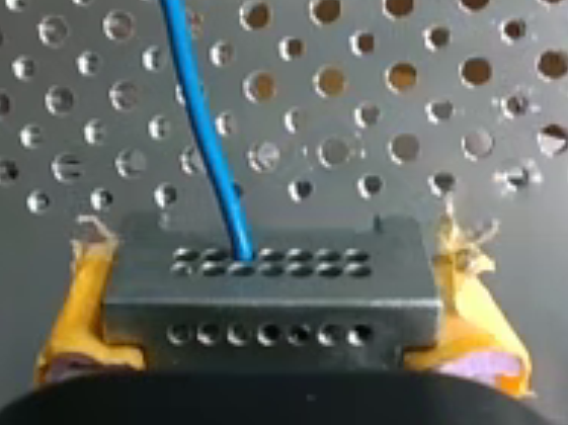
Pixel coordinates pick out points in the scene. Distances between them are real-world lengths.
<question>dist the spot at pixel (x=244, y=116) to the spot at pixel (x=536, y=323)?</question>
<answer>Approx. 0.104 metres</answer>
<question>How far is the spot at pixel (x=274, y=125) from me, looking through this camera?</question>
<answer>Approx. 0.271 metres</answer>
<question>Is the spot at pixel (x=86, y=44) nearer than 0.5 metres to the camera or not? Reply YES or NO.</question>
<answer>YES</answer>
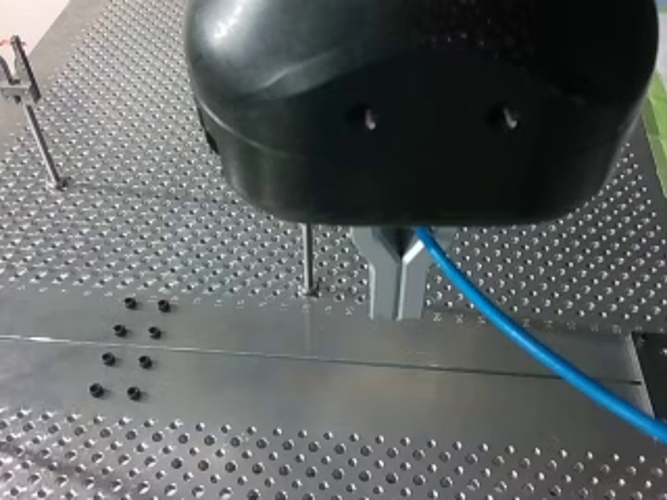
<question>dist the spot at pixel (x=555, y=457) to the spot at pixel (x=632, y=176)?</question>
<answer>Approx. 0.374 metres</answer>
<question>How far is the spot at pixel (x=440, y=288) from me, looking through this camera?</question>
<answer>Approx. 0.595 metres</answer>
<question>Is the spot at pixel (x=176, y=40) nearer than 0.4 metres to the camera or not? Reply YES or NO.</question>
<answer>NO</answer>
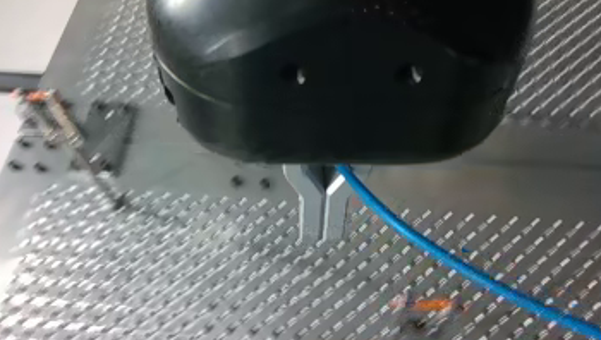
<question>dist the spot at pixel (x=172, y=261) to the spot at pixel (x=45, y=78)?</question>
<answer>Approx. 0.305 metres</answer>
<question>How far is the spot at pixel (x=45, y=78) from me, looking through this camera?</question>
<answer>Approx. 0.626 metres</answer>
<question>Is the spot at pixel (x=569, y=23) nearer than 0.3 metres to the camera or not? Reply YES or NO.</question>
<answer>NO</answer>
